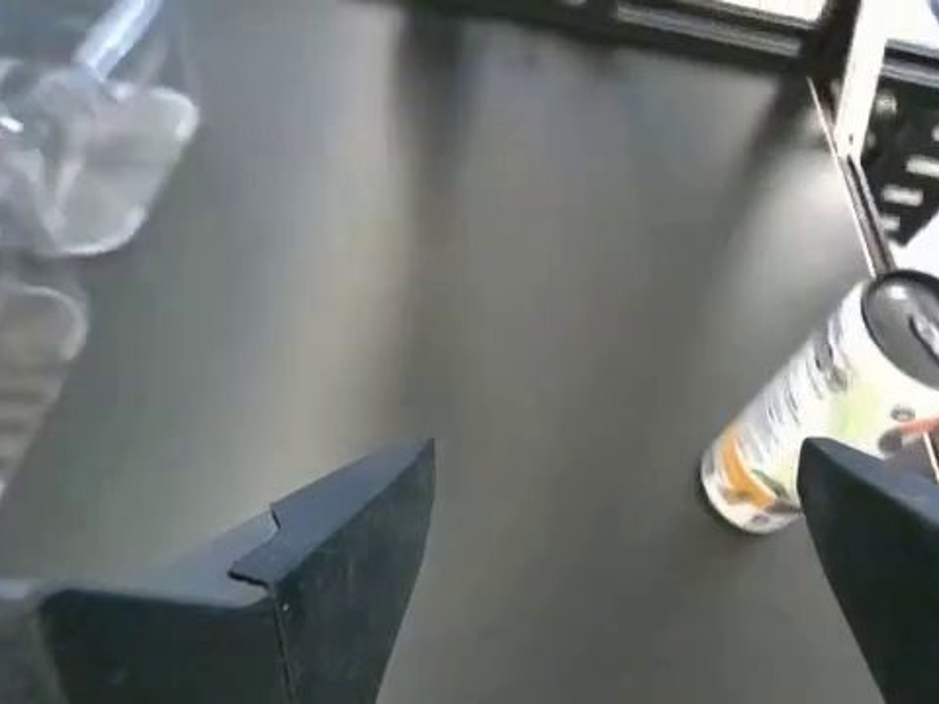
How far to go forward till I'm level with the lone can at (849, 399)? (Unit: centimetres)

About 11.9 cm

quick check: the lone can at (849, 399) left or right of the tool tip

Right

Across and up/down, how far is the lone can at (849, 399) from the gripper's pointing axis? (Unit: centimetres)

9.7 cm to the right / 3.9 cm down

